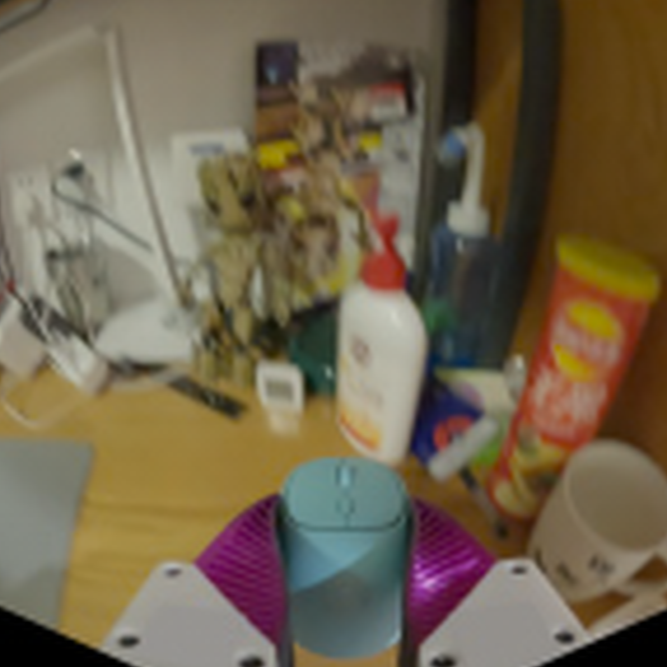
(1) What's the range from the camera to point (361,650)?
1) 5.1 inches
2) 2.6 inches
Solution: 1)
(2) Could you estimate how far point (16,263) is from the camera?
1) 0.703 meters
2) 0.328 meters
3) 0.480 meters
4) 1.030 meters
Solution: 3)
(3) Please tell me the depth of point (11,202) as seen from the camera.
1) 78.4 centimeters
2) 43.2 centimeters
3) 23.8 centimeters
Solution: 2)
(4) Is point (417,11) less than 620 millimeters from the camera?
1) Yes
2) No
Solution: 1)
